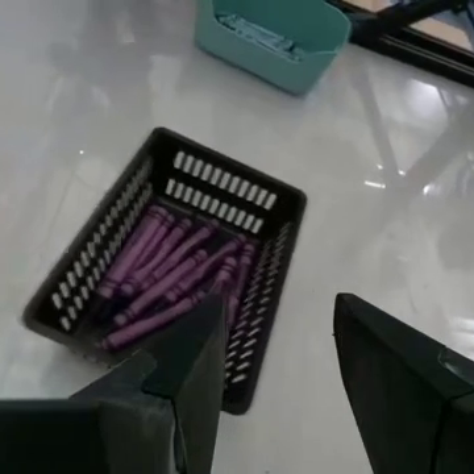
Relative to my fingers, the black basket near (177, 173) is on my left.
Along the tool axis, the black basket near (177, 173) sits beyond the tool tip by 8.1 inches.
